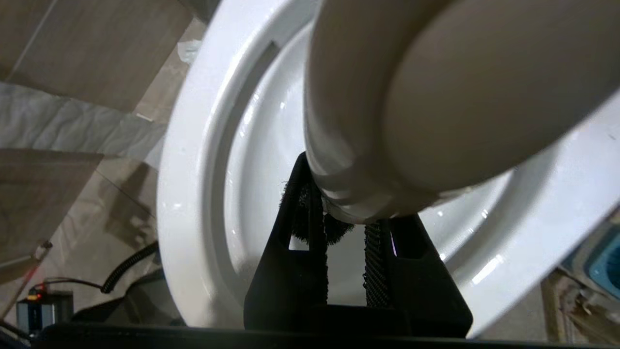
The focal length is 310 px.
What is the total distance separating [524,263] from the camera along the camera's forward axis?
0.891 ft

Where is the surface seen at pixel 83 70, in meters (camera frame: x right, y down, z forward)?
(-0.420, -0.190, 0.569)

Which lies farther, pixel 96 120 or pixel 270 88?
pixel 96 120

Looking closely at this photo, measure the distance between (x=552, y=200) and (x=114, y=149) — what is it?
0.69 m

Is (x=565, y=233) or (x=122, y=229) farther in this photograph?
(x=122, y=229)

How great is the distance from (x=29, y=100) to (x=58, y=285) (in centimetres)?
59.8

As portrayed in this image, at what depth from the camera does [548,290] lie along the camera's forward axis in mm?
629

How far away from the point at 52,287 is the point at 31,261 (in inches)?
3.25

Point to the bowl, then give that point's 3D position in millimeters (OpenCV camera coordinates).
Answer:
[184, 169], at (-116, -4, 284)

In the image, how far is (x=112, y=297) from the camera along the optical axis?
0.76m

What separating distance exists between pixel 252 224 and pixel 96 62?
0.48 metres

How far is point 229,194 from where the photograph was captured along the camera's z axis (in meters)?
0.34

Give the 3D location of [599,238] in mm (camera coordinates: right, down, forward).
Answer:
(470, 105, 503)

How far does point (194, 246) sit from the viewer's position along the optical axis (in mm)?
286

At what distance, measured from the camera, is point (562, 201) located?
259 mm

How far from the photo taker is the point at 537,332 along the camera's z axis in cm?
64.4

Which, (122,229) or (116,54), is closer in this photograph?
(116,54)

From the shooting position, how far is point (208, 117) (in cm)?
28.0
